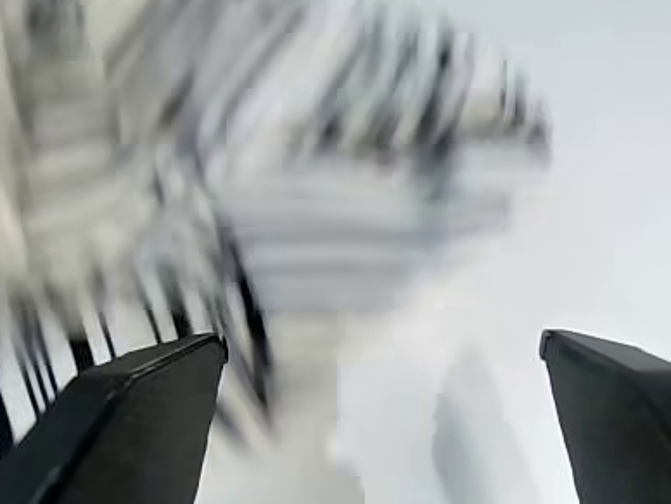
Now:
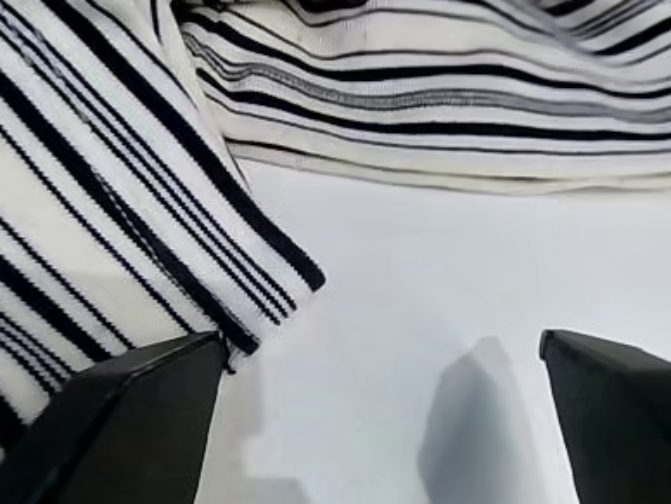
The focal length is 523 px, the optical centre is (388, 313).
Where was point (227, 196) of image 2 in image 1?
moved
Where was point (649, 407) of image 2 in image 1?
on the gripper
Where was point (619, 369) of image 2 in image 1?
on the gripper
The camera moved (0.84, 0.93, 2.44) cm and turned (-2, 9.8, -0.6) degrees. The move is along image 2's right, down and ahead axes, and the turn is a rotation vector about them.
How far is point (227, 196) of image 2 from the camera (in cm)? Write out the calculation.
Match in image 1: it moved, so can't triangulate
Depth by eye ≈ 11.5 cm
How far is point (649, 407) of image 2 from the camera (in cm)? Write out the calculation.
Match in image 1: it moves with the camera, so can't triangulate
Depth by eye ≈ 6.6 cm
